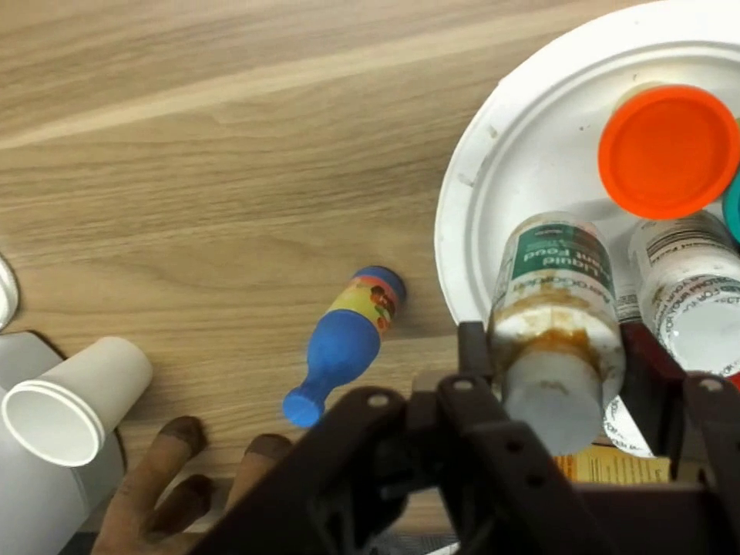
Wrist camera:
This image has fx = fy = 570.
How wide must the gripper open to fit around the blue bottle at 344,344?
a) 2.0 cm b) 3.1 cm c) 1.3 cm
b

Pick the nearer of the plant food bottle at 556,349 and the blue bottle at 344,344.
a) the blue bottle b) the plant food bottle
b

